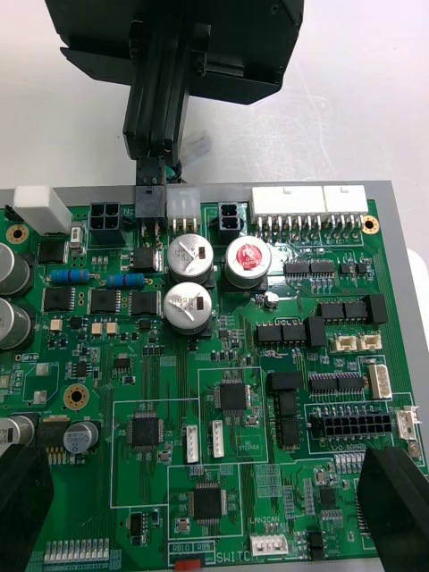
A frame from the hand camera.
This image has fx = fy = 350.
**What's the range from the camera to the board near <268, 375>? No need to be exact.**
5 inches

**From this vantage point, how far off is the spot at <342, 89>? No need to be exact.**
15 inches

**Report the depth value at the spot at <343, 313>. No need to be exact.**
6 inches

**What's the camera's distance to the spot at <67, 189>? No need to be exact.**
6 inches

